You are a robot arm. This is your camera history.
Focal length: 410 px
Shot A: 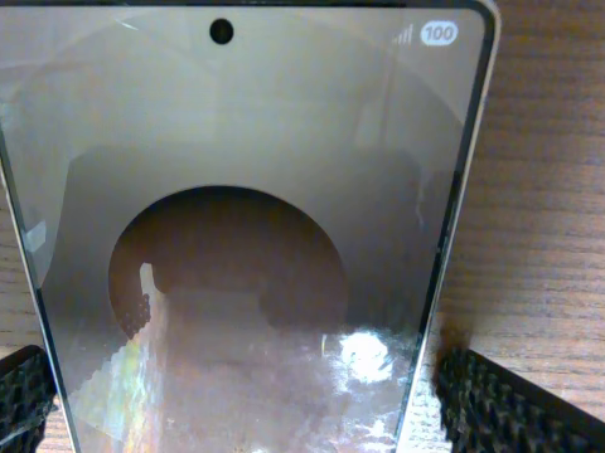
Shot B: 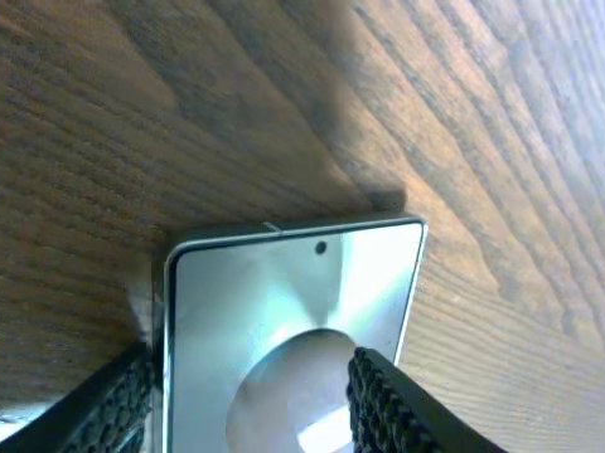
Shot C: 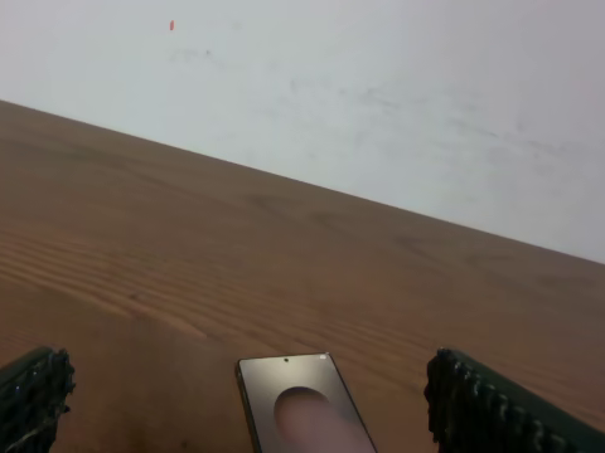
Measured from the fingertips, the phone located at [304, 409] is 20.2 centimeters away.
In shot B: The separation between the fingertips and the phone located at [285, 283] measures 2.3 centimeters.
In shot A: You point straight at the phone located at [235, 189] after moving 0.2 centimeters to the left and 4.6 centimeters up.
